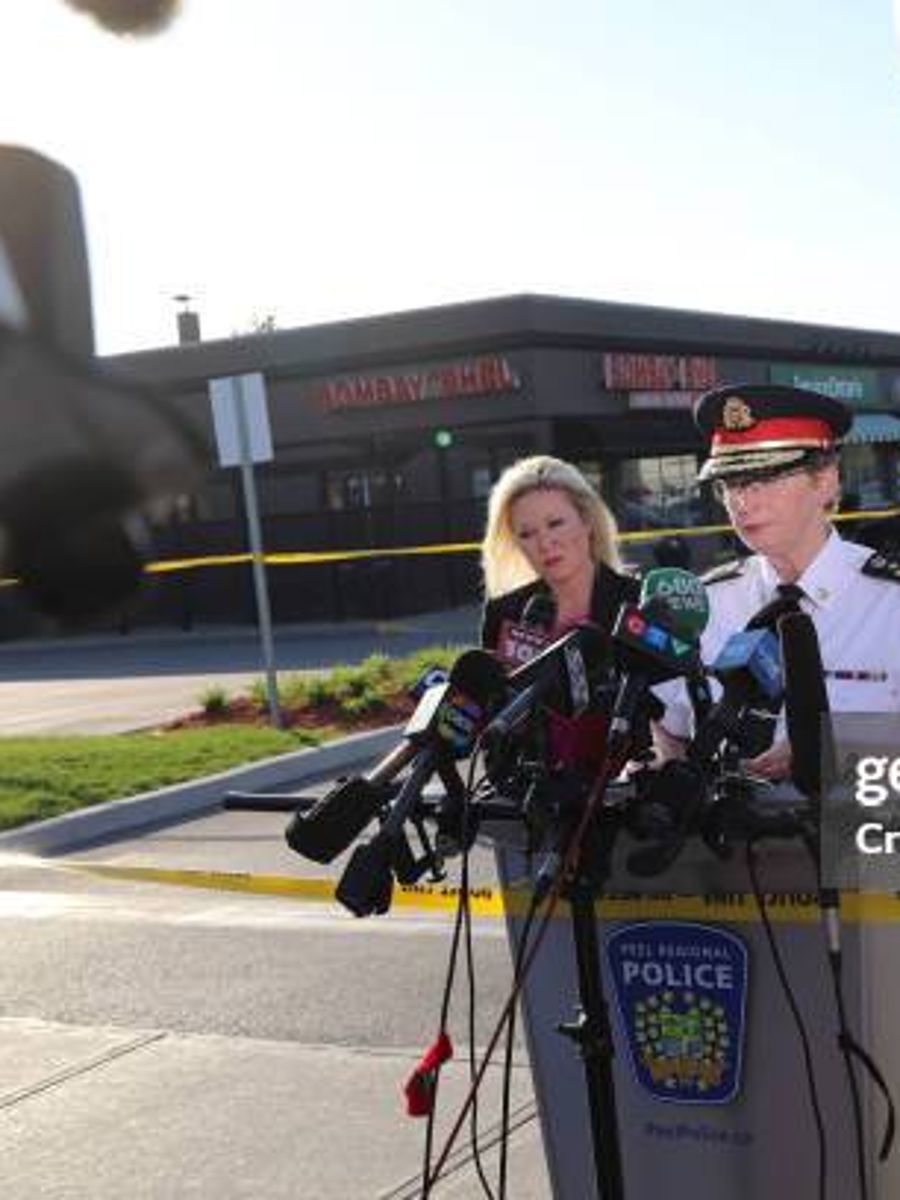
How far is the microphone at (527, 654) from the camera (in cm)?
191.8
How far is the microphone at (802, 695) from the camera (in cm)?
172.4
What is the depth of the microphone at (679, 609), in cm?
196.2
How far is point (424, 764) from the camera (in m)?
1.83
